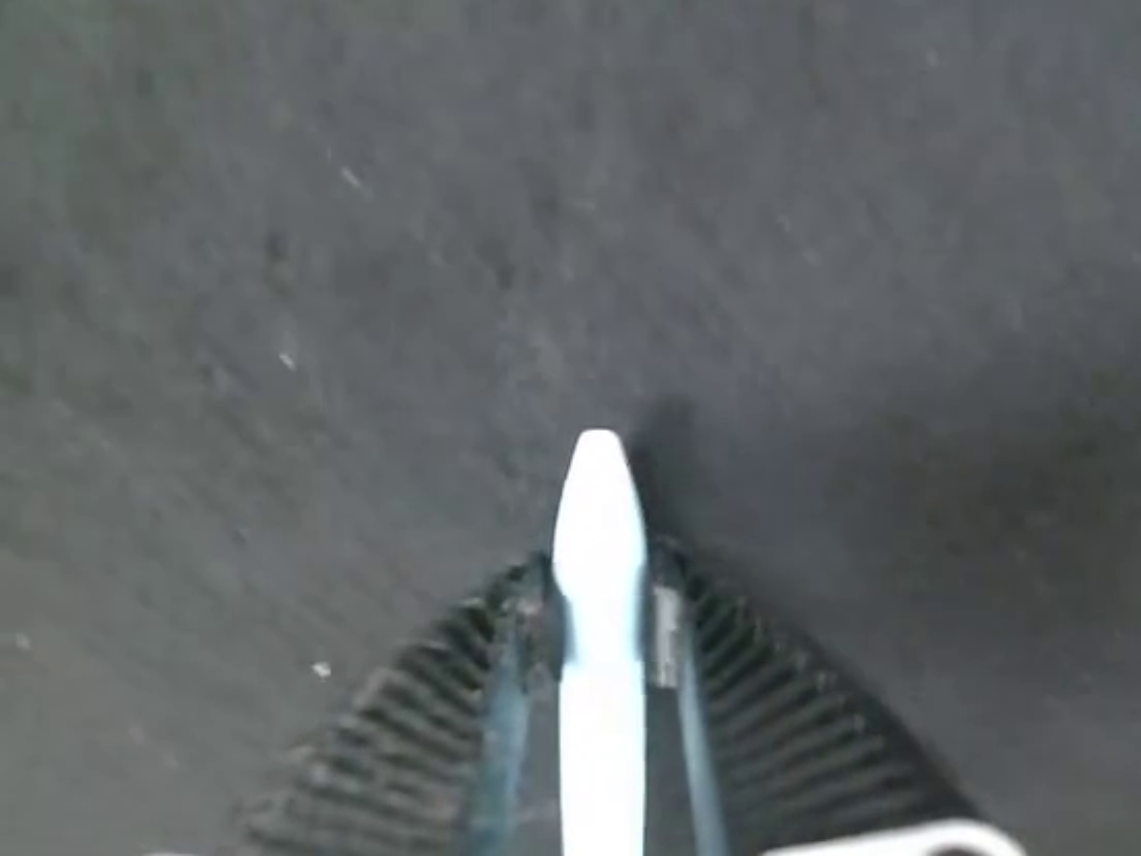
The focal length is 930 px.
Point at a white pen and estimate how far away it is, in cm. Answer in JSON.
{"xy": [600, 546], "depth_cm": 12.3}
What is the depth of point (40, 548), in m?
0.141
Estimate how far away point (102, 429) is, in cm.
13.1
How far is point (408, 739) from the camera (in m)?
0.094
